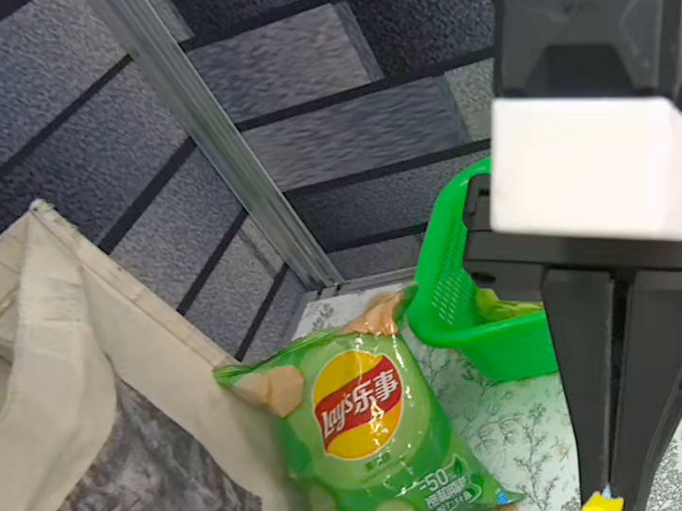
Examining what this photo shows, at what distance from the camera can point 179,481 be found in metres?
0.44

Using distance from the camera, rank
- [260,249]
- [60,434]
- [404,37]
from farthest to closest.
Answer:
[260,249], [404,37], [60,434]

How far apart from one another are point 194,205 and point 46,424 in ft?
1.60

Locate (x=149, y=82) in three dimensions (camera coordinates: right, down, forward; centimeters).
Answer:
(-18.1, -16.5, 82.1)

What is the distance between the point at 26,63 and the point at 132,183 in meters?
0.12

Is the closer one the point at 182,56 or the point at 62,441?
the point at 62,441

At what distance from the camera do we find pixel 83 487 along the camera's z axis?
36.8cm

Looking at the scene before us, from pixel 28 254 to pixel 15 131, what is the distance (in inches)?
10.19

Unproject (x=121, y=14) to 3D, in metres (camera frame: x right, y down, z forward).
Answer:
(-0.195, -0.217, 0.790)

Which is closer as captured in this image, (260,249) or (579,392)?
(579,392)

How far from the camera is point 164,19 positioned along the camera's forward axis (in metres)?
0.80

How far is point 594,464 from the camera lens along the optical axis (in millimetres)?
155

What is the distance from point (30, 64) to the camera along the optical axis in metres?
0.72

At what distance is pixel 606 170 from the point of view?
10.5 centimetres

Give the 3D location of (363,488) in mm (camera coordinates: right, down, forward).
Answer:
(18, 162, 483)

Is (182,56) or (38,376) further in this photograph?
(182,56)

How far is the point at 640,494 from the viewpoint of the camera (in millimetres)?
149

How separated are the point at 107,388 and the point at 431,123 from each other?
47.4cm

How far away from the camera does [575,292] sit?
0.529ft

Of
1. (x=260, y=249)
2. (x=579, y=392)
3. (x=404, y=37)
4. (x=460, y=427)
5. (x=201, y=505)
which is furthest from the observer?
(x=260, y=249)

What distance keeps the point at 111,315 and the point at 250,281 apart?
1.232 feet

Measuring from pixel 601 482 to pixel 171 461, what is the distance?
342 mm

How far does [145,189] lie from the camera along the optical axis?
2.568 feet
